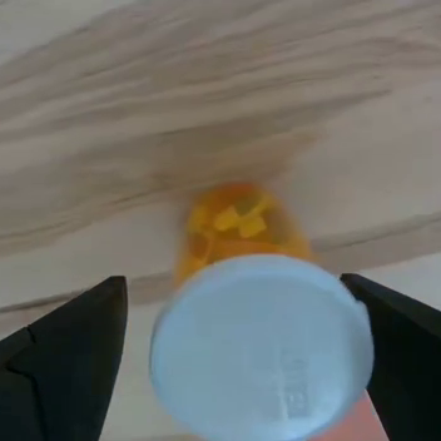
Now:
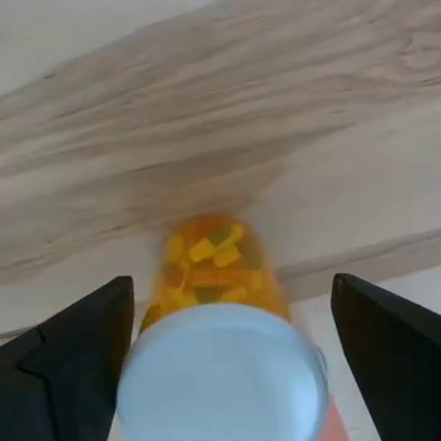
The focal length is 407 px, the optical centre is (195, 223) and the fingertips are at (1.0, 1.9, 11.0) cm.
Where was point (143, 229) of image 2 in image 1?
[168, 197]
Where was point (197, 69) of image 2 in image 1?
[232, 28]
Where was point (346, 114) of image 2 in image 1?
[383, 80]
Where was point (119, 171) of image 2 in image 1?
[147, 133]
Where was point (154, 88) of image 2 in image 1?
[187, 47]
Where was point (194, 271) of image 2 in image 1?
[219, 241]
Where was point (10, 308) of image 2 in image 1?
[29, 277]
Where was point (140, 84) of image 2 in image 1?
[172, 43]
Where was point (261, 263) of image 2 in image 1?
[290, 235]
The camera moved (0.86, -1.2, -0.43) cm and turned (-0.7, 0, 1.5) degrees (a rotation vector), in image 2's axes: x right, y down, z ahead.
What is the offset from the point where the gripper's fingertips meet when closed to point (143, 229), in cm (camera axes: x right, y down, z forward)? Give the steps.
In image 1: (168, 197)
Lens distortion: small
With the camera's turn undone = (168, 197) rotated by (0.7, 0, -1.5) degrees = (167, 193)
Shift in y = 193 - 229 = -36 px
Pixels from centre = 193 - 223 = -30 px
Depth = (focal length × move down - pixels from centre × move ahead) / shift = (407 × (-1.2) - (-30) × (-0.43)) / (-36) = (-488.4 - 12.9) / (-36) = -501.3 / (-36) = 13.9 cm
Right of the camera = (x - centre x) × depth / focal length = (143 - 195) × 13.9 / 407 = -1.8 cm
Down from the camera = (y - centre y) × depth / focal length = (229 - 223) × 13.9 / 407 = 0.2 cm
From the fingertips = (right, down, depth) - fingertips = (-1.8, 0.2, 13.9) - (1.0, 1.9, 11.0) = (-2.8, -1.7, 2.9) cm
Would the fingertips close on that exact spot? no
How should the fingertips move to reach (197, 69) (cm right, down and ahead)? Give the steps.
In image 1: (232, 28)
Lens distortion: small
With the camera's turn undone = (232, 28) rotated by (0.7, 0, -1.5) degrees = (227, 21)
Shift in y = 21 - 69 = -48 px
Pixels from centre = 21 - 223 = -202 px
Depth = (focal length × move down - pixels from centre × move ahead) / shift = (407 × (-1.2) - (-202) × (-0.43)) / (-48) = (-488.4 - 86.86) / (-48) = -575.26 / (-48) = 12.0 cm
Right of the camera = (x - centre x) × depth / focal length = (197 - 195) × 12.0 / 407 = 0.1 cm
Down from the camera = (y - centre y) × depth / focal length = (69 - 223) × 12.0 / 407 = -4.5 cm
From the fingertips = (right, down, depth) - fingertips = (0.1, -4.5, 12.0) - (1.0, 1.9, 11.0) = (-0.9, -6.4, 1.0) cm
Would the fingertips close on that exact spot? no
